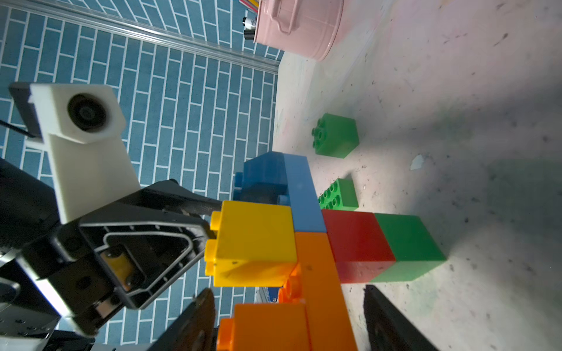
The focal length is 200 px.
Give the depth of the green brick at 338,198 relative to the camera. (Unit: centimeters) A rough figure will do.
Depth: 21 cm.

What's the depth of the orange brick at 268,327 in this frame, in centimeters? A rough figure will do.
Roughly 7 cm.

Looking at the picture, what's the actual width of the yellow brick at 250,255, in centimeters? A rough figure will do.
About 4 cm, judging by the image.

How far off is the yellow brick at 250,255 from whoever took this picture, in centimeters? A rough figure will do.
The yellow brick at 250,255 sits about 9 cm away.

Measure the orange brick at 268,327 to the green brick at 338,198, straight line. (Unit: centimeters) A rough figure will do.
~16 cm

